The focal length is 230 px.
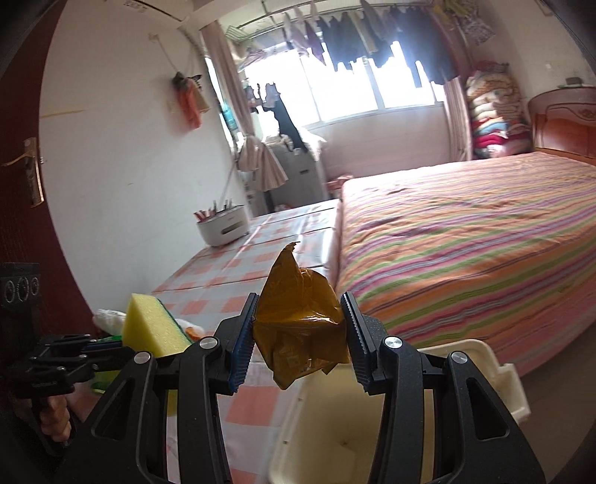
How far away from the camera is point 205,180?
1337 millimetres

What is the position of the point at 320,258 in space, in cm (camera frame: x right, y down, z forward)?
(4.8, 3.3, 53.1)

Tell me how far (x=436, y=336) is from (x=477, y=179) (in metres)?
0.864

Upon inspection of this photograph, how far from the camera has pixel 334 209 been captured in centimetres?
92.4

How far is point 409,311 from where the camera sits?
11.85 inches

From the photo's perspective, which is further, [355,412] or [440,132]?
[440,132]

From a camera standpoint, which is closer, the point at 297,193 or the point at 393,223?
the point at 393,223

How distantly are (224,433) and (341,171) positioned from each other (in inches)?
109.16

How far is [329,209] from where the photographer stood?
93.0 centimetres

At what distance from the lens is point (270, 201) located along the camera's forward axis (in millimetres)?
2354

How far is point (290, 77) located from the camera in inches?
91.36

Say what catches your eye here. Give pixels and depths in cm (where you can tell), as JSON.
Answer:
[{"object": "crumpled golden-brown wrapper", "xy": [302, 328], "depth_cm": 10.2}, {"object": "cream plastic bin", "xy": [335, 447]}]

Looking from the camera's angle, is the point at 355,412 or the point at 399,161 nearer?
the point at 355,412

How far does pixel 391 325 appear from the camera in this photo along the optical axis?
305 millimetres

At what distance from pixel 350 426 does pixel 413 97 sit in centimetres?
315.5

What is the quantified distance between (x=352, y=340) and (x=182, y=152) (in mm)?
1390

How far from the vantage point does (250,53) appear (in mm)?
1611

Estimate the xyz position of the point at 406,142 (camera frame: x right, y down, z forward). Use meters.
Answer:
(1.294, -1.229, 2.368)
